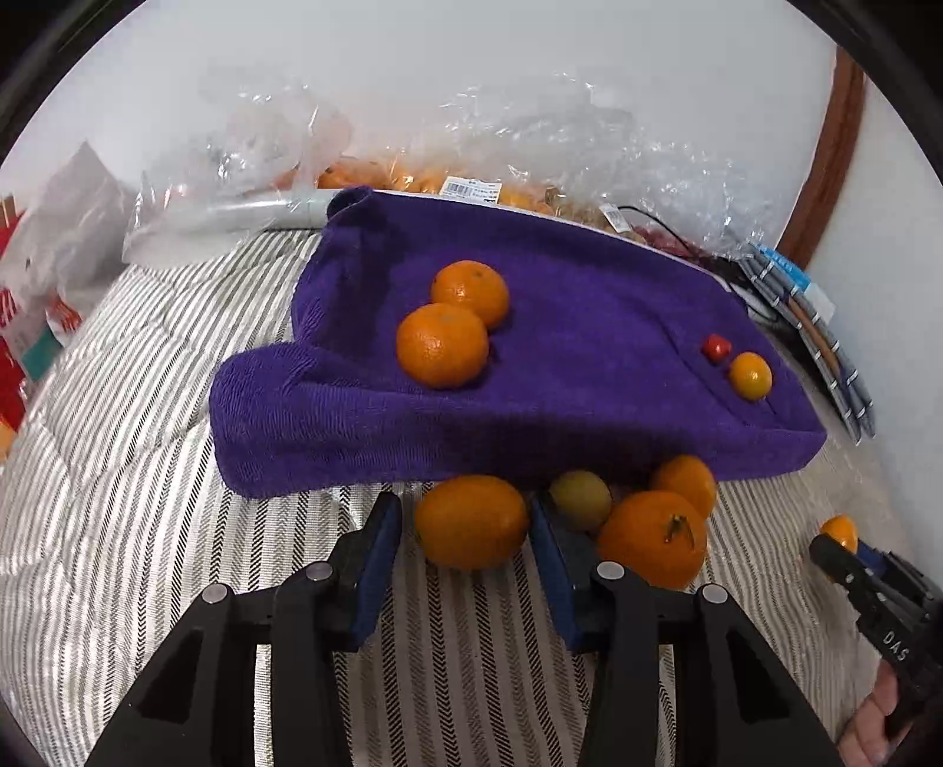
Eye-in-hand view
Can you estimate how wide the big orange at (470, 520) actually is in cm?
About 3.4 cm

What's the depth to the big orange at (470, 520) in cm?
About 10.3 cm

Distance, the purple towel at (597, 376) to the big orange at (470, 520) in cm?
About 12.3 cm

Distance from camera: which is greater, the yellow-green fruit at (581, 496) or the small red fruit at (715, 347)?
The small red fruit

